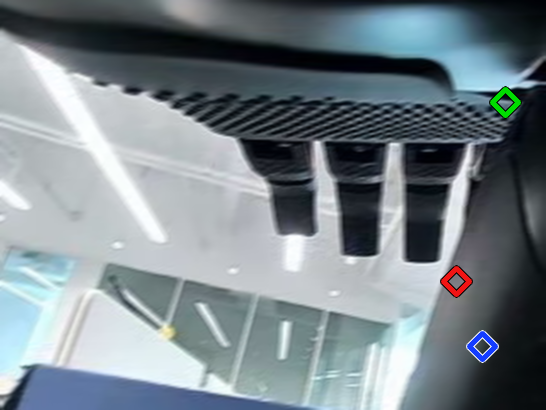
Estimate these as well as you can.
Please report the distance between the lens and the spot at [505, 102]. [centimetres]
6.9 centimeters

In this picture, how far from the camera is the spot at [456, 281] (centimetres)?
6.2 centimeters

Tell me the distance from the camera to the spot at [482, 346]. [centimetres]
5.6 centimeters

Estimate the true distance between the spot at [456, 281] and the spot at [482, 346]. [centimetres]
0.9 centimeters

